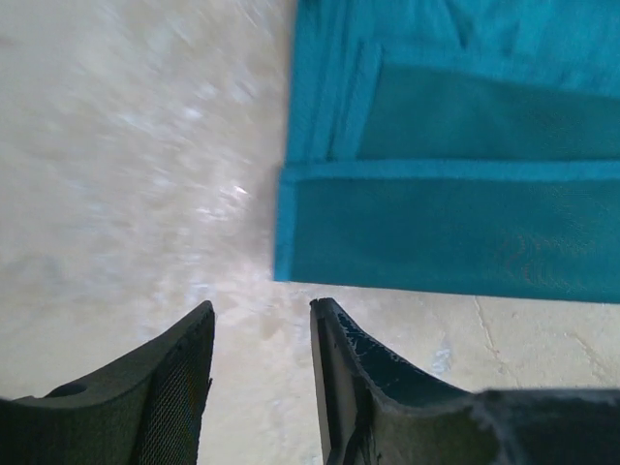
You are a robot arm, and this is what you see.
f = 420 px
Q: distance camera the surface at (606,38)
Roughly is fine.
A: 0.17 m
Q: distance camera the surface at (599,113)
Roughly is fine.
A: 0.18 m
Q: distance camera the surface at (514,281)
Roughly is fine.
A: 0.21 m
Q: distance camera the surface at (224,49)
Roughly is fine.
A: 0.18 m
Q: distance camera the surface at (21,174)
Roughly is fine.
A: 0.20 m
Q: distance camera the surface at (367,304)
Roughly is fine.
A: 0.22 m
